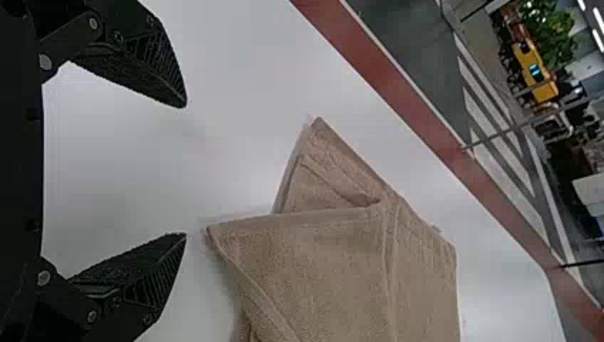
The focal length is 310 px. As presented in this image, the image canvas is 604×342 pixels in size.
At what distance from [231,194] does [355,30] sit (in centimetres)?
272.5

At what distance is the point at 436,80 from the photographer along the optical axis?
3704 mm

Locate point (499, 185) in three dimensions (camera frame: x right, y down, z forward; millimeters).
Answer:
(2435, 201, 3783)

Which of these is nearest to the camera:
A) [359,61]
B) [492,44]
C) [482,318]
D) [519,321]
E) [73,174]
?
[73,174]

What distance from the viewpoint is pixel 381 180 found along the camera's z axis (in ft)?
1.377

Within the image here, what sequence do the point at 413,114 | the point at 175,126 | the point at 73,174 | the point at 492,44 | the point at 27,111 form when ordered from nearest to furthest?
1. the point at 27,111
2. the point at 73,174
3. the point at 175,126
4. the point at 413,114
5. the point at 492,44

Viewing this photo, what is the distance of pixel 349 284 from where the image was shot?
11.92 inches

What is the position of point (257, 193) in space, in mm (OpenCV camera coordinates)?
(-41, 21, 282)

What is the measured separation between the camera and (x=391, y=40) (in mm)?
3155

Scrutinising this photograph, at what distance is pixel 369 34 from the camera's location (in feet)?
9.249

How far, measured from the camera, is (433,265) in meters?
0.438

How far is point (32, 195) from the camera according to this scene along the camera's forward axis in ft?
0.295

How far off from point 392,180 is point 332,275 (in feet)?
0.693

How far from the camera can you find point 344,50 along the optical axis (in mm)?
2345

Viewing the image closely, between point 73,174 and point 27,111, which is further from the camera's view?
point 73,174

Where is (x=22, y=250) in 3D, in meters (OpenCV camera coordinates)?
(-0.080, 0.023, 0.087)

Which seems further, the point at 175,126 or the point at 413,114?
the point at 413,114

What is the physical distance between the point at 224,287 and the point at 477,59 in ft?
23.235

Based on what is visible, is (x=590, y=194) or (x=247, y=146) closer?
(x=247, y=146)

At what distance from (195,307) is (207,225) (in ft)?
0.191

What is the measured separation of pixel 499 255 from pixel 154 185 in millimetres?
686

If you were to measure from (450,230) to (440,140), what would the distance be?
2.775m

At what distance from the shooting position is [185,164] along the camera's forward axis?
0.807ft
